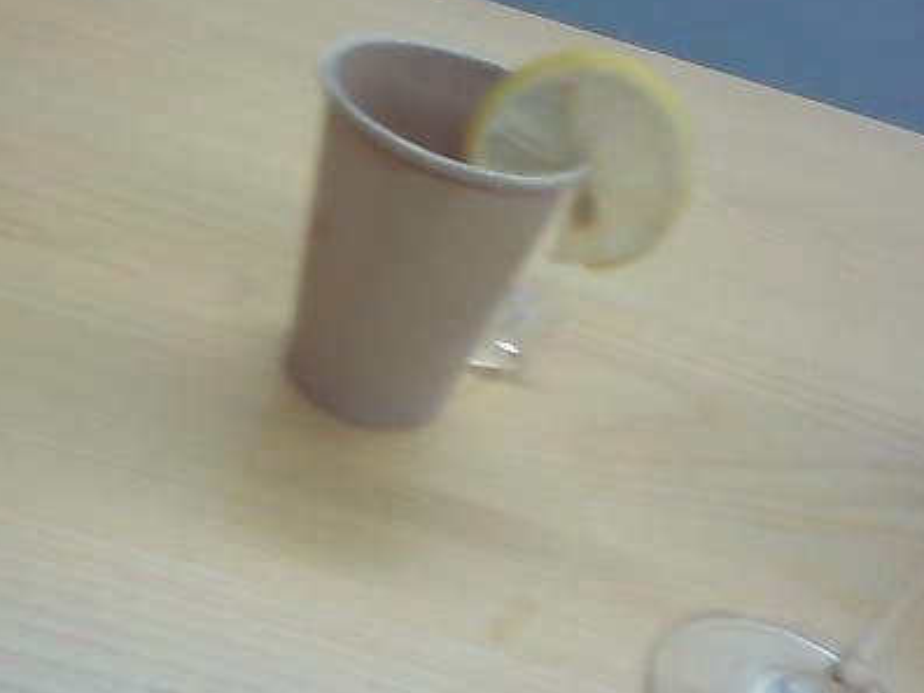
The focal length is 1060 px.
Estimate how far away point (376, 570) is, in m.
0.27
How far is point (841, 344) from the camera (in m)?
0.43
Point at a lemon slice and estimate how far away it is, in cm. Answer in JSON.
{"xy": [589, 108], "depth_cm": 26.9}
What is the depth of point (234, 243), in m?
0.38
